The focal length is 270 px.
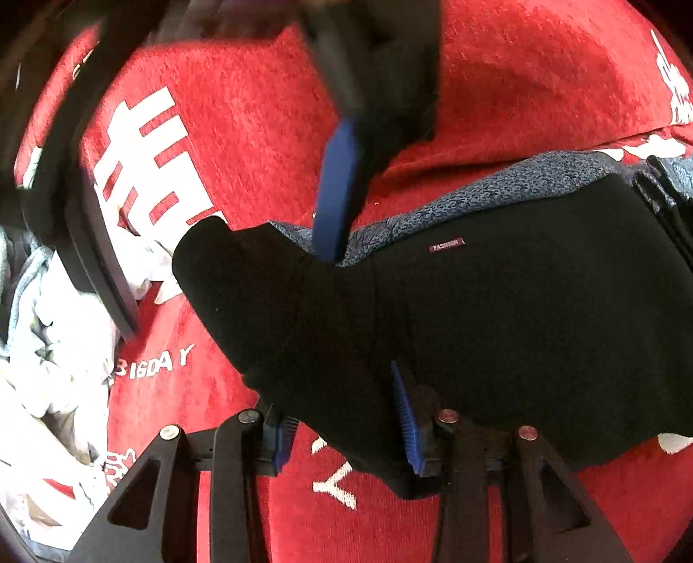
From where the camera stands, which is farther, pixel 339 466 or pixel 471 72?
pixel 471 72

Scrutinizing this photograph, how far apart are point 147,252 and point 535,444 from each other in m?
0.456

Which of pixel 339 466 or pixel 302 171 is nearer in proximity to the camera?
pixel 339 466

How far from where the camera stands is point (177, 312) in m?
0.277

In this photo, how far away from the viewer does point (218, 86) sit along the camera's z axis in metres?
0.233

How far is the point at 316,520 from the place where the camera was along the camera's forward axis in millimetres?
105

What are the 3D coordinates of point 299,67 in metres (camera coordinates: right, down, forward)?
(-0.049, -0.221, 0.215)

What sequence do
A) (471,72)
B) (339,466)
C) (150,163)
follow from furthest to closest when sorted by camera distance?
(150,163)
(471,72)
(339,466)

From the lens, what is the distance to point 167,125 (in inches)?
10.09

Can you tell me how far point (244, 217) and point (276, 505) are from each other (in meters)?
0.320

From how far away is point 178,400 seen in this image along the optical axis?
196 millimetres

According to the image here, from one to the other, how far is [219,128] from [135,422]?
0.347m

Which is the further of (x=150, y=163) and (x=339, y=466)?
(x=150, y=163)

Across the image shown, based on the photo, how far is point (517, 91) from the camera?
0.637 feet

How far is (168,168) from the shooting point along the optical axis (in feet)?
0.947

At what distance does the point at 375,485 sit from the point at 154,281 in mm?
421

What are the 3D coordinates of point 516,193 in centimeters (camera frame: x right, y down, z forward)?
(14.7, -7.8, 19.6)

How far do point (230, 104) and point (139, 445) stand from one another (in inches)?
14.98

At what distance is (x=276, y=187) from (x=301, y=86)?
0.411 ft

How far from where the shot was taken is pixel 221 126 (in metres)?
0.265

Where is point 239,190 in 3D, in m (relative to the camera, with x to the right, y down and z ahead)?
(-0.136, -0.117, 0.315)

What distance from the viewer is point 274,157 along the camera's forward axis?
0.937ft

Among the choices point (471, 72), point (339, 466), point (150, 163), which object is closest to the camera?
point (339, 466)
